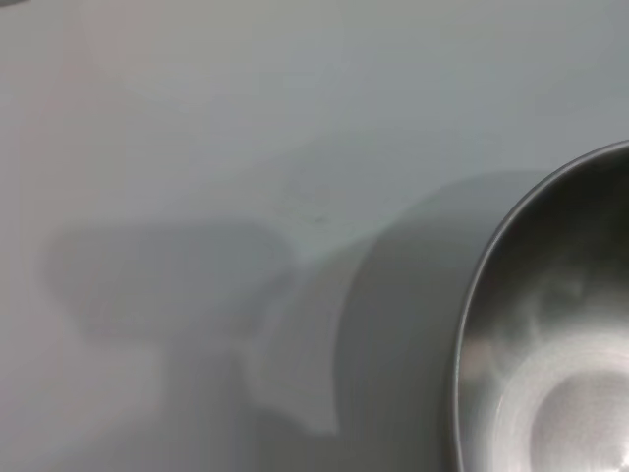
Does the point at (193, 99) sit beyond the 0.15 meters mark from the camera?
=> yep
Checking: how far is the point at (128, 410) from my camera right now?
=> 0.256 meters
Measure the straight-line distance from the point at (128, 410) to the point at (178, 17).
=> 0.213 meters
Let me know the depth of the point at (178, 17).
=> 0.337 meters
